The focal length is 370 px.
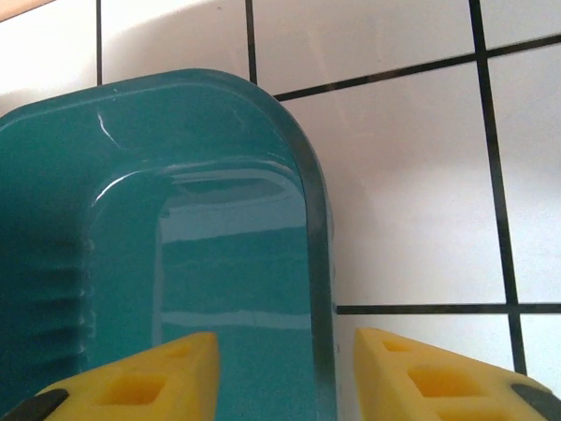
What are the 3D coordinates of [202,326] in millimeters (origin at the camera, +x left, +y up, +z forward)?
(38, -56, 177)

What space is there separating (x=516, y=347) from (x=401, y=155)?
3.32 inches

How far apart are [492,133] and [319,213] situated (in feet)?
0.299

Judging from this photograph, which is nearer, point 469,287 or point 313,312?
point 313,312

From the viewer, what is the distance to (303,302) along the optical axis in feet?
0.528

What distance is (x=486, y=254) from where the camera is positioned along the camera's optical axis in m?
0.141

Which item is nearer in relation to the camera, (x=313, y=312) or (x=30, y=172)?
(x=313, y=312)

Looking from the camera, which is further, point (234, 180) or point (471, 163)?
point (234, 180)

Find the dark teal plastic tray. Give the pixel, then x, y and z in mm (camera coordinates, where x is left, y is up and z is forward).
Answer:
(319, 266), at (-10, -14, 96)

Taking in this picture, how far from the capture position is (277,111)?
10.5cm

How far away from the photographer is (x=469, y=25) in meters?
0.149

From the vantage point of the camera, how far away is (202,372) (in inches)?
2.96

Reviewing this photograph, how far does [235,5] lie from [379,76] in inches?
3.37

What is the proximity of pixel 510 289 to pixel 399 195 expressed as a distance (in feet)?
0.176

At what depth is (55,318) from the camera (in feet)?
0.613

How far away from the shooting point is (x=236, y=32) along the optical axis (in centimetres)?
18.7

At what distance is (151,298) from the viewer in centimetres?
18.8

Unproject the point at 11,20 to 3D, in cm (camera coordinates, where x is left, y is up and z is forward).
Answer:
(18.4, 13.0, 25.0)
